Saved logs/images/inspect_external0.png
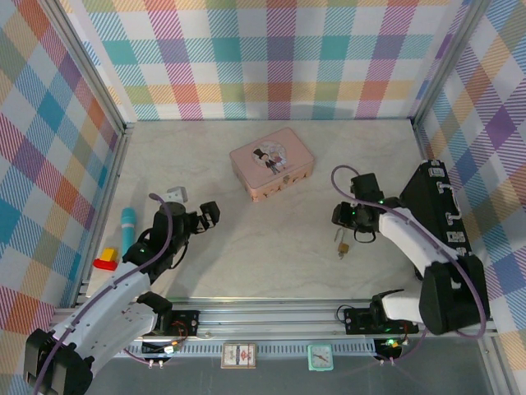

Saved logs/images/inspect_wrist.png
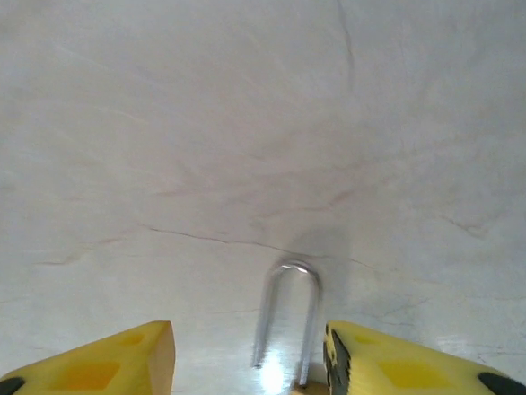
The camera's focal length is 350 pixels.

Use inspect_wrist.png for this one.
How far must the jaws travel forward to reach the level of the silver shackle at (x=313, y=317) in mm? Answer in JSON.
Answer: {"result_mm": 50}
